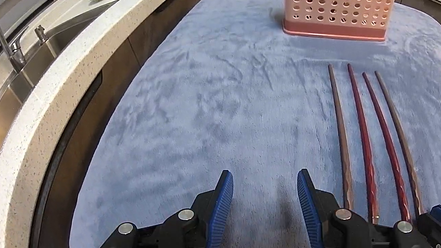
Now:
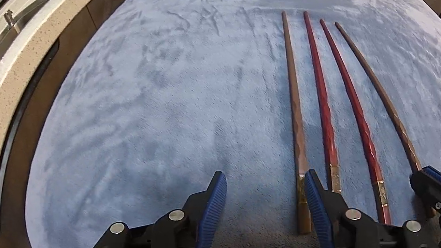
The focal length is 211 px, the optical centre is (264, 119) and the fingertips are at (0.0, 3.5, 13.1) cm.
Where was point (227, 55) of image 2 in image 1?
[282, 111]
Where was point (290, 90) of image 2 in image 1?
[341, 149]
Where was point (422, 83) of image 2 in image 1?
out of view
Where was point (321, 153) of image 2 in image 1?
[365, 207]
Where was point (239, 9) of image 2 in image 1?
[287, 59]
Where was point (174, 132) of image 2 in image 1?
[241, 187]
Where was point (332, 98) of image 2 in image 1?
[375, 156]
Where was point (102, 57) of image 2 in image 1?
[153, 99]
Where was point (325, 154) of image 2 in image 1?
[368, 207]
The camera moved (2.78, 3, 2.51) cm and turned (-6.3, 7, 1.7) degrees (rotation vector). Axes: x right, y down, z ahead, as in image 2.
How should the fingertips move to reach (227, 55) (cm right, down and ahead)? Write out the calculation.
Same point in image 1: (282, 111)
Lens distortion: too large to triangulate
Estimated depth: about 19.3 cm
Right of the camera: about -3.5 cm
Down from the camera: about -6.2 cm
From the fingertips = (right, down, depth) - fingertips = (-3.5, -6.2, 19.3) - (0.0, 3.5, 13.1) = (-3.5, -9.7, 6.2) cm
If I closed now, would that point be between the fingertips? no
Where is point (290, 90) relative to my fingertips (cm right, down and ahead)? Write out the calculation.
Same point in image 1: (341, 149)
Lens distortion: too large to triangulate
Estimated depth: about 17.4 cm
Right of the camera = (x - centre x) * depth / focal length = (290 - 264) * 17.4 / 211 = 2.1 cm
Down from the camera = (y - centre y) * depth / focal length = (90 - 119) * 17.4 / 211 = -2.4 cm
From the fingertips = (right, down, depth) - fingertips = (2.1, -2.4, 17.4) - (0.0, 3.5, 13.1) = (2.1, -5.9, 4.3) cm
If I closed now, would that point be between the fingertips? no
